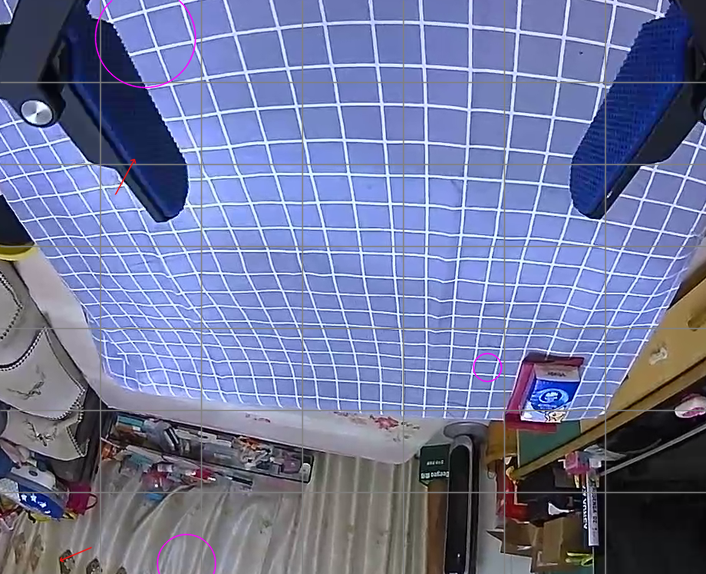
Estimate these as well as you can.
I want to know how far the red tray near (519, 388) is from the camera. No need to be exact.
20 inches
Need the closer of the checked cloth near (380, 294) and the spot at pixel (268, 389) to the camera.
the checked cloth near (380, 294)
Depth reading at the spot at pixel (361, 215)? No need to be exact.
14 inches
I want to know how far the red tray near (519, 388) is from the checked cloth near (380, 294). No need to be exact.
8 inches
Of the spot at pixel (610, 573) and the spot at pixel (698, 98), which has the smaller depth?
the spot at pixel (698, 98)
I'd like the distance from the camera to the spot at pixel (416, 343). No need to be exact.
19 inches
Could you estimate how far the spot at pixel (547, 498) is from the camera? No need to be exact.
72 inches
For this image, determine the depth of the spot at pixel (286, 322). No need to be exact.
19 inches
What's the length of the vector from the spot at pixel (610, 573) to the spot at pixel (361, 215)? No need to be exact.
77 inches
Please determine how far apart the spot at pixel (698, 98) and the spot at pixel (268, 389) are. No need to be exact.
22 inches
